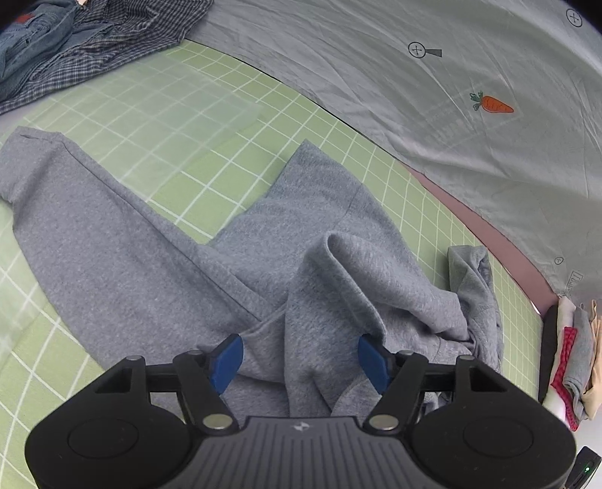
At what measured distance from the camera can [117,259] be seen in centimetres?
19.8

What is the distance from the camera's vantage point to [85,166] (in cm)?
20.6

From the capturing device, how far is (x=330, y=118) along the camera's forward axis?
40.7 cm

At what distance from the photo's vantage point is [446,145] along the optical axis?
15.45 inches

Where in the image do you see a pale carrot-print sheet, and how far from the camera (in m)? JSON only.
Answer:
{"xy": [432, 75], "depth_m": 0.313}

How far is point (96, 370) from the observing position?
0.531ft

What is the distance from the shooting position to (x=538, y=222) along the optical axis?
16.81 inches

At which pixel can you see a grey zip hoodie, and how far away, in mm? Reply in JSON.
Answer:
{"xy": [157, 263], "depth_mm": 207}

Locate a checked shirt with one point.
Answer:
[107, 58]

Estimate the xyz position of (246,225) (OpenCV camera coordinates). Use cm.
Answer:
(-4.9, -4.4, 24.6)

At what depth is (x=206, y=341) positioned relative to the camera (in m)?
0.20

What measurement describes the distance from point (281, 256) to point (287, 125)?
22.5cm

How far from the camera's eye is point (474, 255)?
341mm

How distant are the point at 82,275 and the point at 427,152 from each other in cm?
50.5

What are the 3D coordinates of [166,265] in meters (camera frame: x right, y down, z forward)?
(-0.108, -0.007, 0.208)

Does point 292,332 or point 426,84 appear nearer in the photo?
point 292,332

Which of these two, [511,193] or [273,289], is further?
[511,193]

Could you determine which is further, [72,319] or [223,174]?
[223,174]

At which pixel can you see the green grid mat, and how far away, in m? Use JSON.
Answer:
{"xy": [248, 159], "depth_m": 0.298}

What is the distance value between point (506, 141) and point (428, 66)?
176 millimetres

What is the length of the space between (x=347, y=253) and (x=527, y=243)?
0.57 meters
